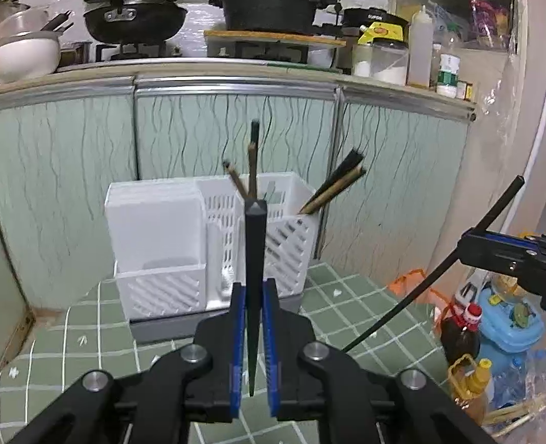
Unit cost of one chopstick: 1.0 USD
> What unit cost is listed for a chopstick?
1.0 USD
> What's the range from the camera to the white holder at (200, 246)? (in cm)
33.8 cm
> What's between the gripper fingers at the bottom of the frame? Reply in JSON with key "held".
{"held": "dark chopstick"}
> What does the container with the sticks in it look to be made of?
It looks like it's made of plastic.
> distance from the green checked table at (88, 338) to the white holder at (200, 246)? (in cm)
20.4 cm
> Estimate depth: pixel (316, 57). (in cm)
110.4 cm
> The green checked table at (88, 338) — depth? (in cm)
33.8 cm
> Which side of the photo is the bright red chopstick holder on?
The holder is white, not red; it's near the middle.
